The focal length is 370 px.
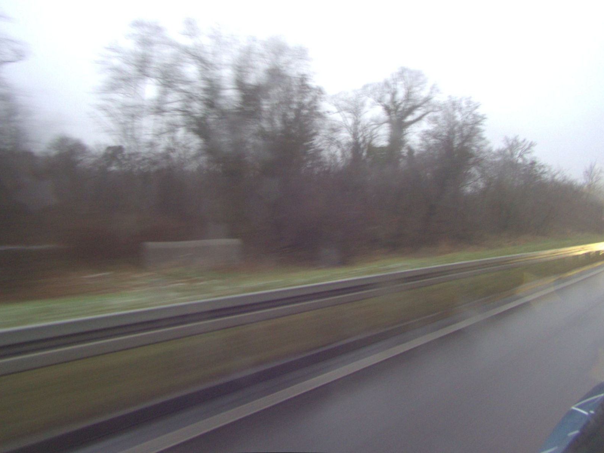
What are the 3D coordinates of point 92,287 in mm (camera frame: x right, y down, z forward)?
(-7081, 1990, 12331)

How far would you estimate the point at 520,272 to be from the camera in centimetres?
1031

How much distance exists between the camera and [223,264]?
1651 cm

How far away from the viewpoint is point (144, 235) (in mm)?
17223

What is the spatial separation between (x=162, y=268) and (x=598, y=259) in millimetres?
17855

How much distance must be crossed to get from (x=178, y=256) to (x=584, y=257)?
16916 mm

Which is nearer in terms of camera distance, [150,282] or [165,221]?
[150,282]

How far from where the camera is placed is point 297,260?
1934 centimetres

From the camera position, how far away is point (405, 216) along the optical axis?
26.9 m

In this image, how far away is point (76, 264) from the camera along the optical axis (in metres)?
14.8

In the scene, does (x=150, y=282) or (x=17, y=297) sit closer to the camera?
(x=17, y=297)

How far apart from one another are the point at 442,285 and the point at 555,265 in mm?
6404

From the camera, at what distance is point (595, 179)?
6812cm

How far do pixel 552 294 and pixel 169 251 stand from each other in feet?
49.1

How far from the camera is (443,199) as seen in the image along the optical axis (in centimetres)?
2647

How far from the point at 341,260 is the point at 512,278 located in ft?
37.2

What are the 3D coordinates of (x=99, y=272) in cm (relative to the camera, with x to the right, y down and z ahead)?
(-819, 180, 1477)

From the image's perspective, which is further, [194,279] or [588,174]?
[588,174]

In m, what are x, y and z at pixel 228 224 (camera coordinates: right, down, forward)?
(-3.53, -0.09, 17.81)

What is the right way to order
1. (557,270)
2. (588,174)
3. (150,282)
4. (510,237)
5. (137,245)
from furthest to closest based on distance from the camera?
1. (588,174)
2. (510,237)
3. (137,245)
4. (150,282)
5. (557,270)

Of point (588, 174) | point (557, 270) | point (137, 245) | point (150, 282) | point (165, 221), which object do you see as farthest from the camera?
point (588, 174)

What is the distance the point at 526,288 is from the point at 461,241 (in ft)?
77.7

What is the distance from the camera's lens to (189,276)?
1459cm
